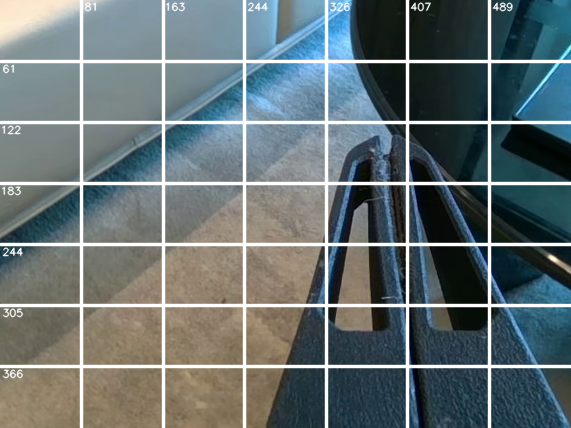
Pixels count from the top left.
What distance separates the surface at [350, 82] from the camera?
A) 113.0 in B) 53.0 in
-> B
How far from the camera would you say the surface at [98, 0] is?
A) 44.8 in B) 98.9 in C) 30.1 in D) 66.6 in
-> C
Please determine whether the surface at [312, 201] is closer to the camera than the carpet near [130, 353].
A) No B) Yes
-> A
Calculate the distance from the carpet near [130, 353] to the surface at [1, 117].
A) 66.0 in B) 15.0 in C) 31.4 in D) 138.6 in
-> B
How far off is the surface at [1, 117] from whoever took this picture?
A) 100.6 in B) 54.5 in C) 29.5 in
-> C
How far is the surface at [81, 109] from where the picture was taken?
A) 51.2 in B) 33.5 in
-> B
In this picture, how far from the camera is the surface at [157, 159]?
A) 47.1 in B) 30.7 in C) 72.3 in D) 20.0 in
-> A
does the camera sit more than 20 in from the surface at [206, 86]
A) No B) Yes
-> B
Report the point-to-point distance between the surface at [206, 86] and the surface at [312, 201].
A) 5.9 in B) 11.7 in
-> B
